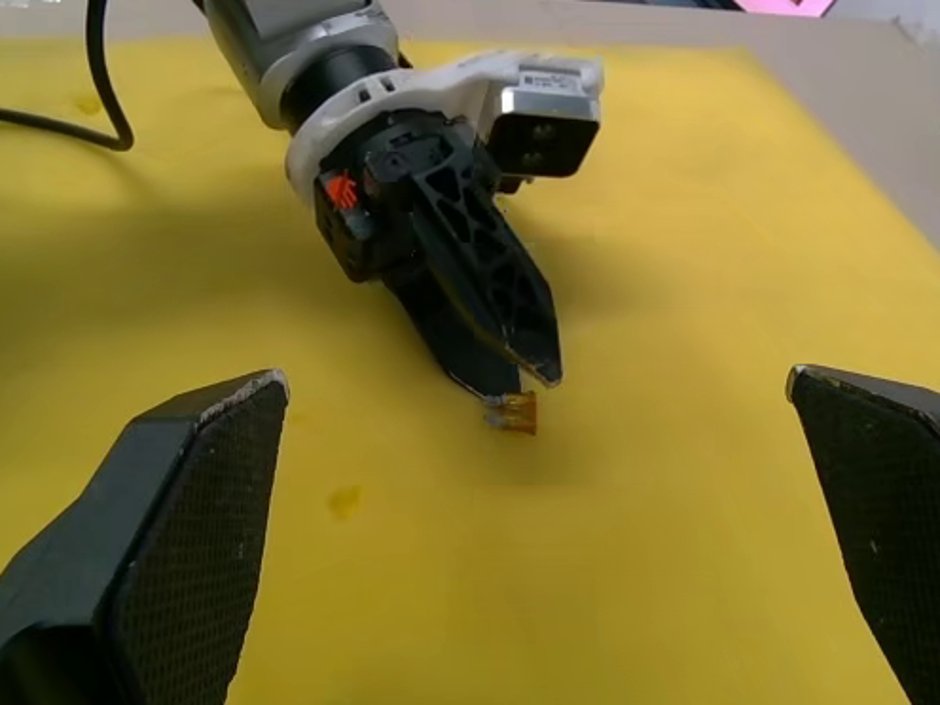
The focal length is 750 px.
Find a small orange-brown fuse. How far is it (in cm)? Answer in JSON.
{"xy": [514, 410], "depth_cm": 25.2}
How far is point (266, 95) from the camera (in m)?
0.26
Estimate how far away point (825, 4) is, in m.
1.05
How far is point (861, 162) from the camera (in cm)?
47.1
